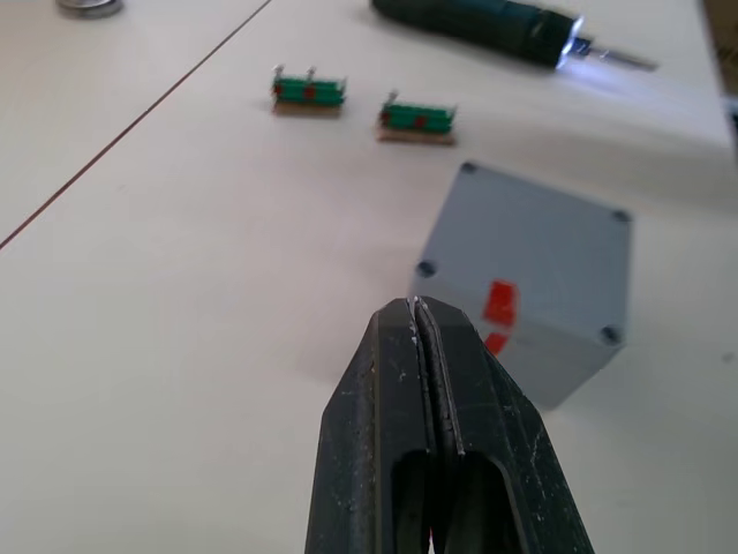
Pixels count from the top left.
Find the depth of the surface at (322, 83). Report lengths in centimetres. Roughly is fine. 29 cm
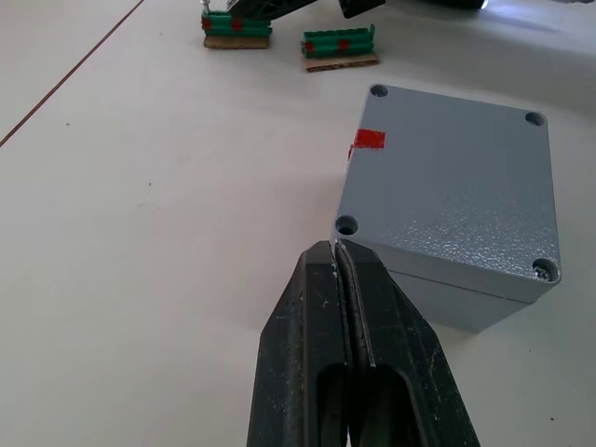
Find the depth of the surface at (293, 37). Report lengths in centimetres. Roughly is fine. 26 cm
